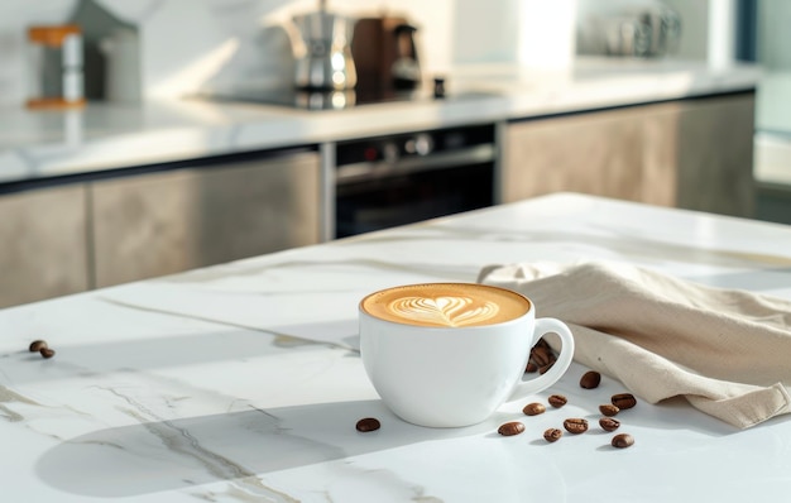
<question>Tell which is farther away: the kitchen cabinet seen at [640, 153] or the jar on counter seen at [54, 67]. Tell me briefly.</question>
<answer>The kitchen cabinet, it's more distant.</answer>
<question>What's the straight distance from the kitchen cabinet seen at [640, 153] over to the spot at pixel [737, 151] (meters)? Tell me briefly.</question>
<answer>~0.45 m</answer>
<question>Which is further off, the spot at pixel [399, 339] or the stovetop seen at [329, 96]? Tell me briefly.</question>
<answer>It would be the stovetop seen at [329, 96].</answer>
